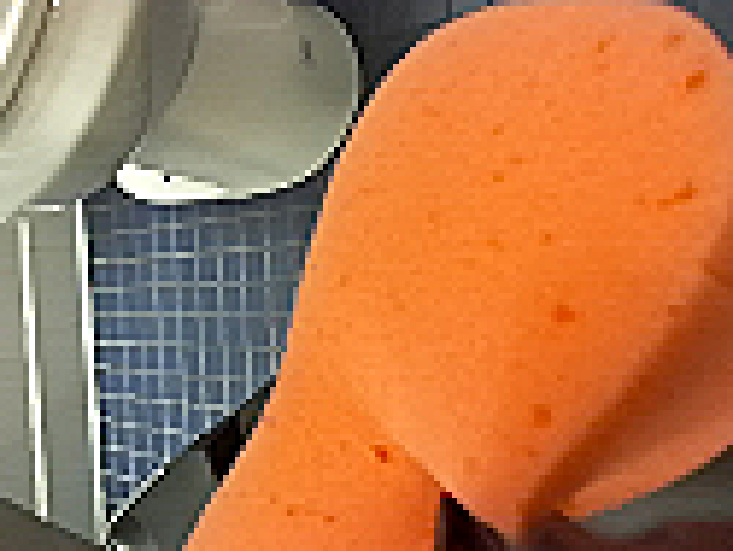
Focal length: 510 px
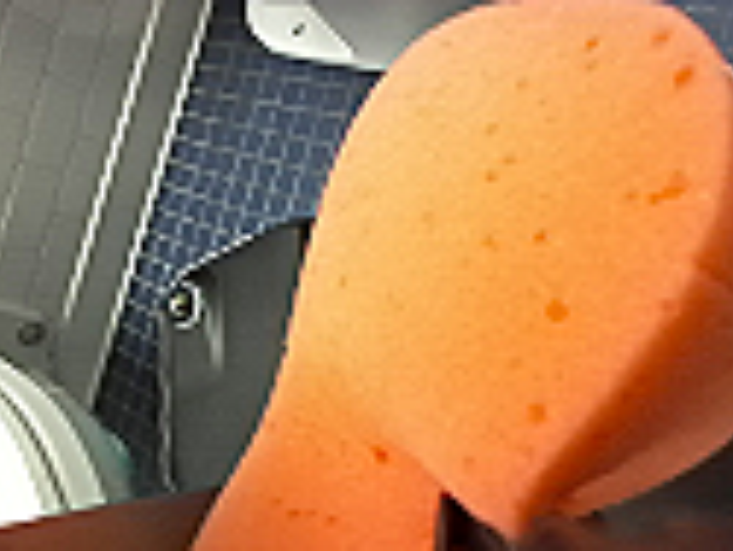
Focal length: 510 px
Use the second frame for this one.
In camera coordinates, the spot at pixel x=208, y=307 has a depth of 623 mm.
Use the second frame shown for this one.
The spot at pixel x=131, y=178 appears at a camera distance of 1041 mm.
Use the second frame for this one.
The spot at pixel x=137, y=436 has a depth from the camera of 1048 mm.
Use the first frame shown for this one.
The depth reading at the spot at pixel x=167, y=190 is 847 mm.
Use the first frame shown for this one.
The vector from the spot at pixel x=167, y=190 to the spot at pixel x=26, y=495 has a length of 597 mm.
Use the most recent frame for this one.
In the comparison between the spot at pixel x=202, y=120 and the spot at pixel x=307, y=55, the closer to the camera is the spot at pixel x=307, y=55.
